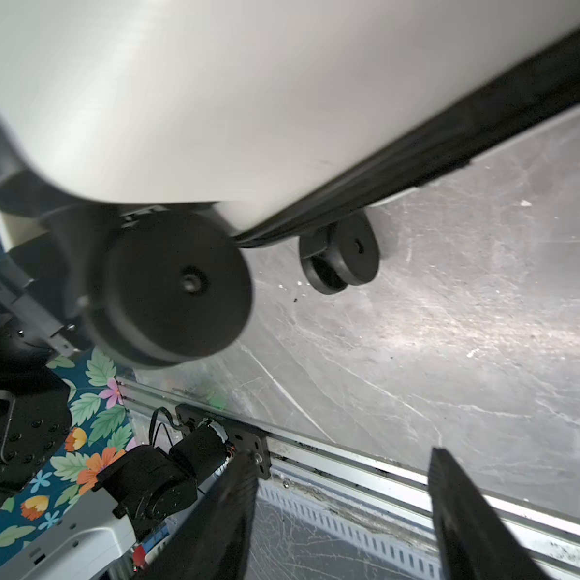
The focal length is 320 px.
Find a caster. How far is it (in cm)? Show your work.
Location: (339, 252)
Endpoints: (302, 267), (376, 242)
Apparent size = √((376 - 302)² + (267 - 242)²) = 78 px
True size ≈ 6.5 cm
Depth = focal length · true size / apparent size = 320 · 6.5 / 78 = 26.7 cm
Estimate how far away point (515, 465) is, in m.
0.268
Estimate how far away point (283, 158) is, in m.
0.100
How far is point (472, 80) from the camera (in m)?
0.095
